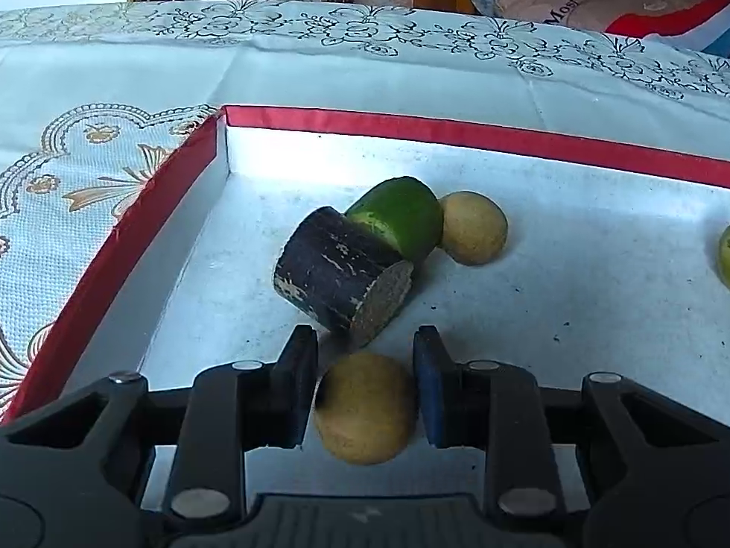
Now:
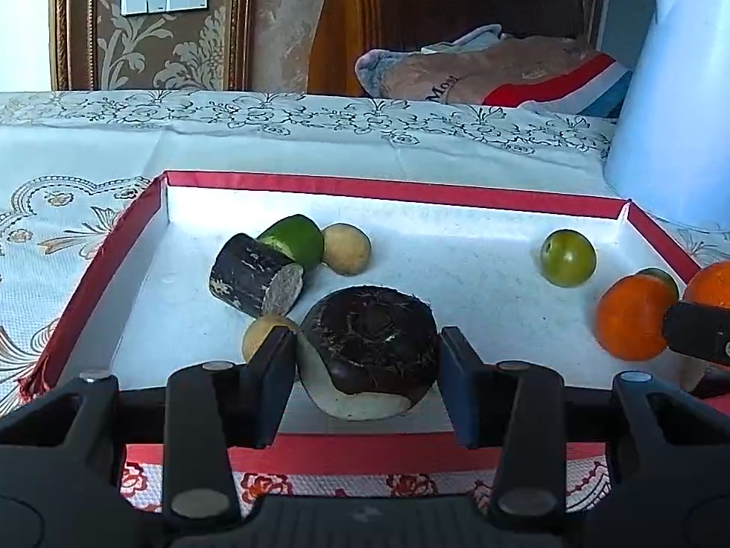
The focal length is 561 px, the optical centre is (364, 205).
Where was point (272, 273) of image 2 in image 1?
[367, 278]
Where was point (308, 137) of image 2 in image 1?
[419, 60]
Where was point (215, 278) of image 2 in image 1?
[283, 276]
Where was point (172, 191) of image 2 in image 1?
[233, 133]
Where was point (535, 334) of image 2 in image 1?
[714, 367]
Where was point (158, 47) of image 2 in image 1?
out of view
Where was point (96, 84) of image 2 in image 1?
out of view
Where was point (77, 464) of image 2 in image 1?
on the gripper
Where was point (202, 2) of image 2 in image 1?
out of view
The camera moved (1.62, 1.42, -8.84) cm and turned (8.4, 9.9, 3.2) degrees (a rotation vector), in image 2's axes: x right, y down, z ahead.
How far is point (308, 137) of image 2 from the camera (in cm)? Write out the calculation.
In image 1: (419, 60)
Lens distortion: small
Without the rotation = (419, 60) rotated by (-8.4, -9.9, -3.2) degrees = (316, 145)
Shift in x = 316 - 308 = 8 px, too small to triangulate
Estimated depth ≈ 49.9 cm
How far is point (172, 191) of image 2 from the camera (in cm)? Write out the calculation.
In image 1: (233, 133)
Lens distortion: too large to triangulate
Estimated depth ≈ 32.2 cm
